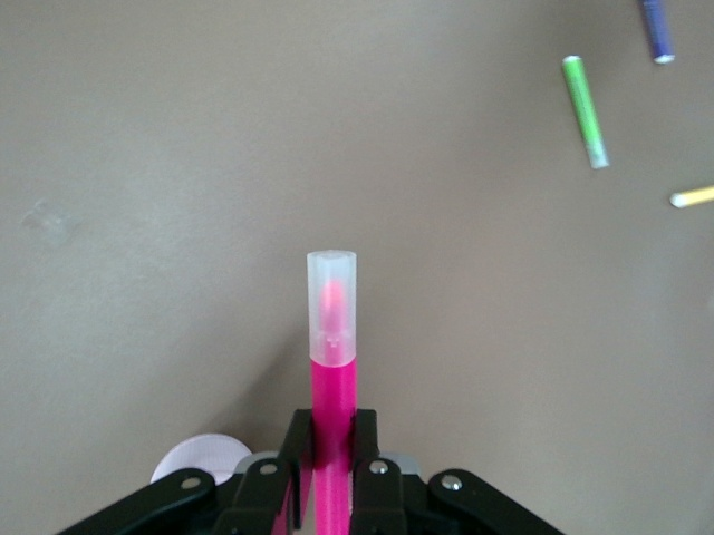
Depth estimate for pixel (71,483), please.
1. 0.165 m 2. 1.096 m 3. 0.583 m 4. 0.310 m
4. 0.310 m
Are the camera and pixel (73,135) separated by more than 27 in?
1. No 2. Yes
1. No
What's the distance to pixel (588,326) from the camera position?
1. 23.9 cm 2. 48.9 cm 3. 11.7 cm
2. 48.9 cm
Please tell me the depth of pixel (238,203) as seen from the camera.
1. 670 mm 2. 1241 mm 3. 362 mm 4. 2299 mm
3. 362 mm
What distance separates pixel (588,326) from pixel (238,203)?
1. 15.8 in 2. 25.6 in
1. 15.8 in
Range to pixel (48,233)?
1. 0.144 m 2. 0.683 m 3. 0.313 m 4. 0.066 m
3. 0.313 m
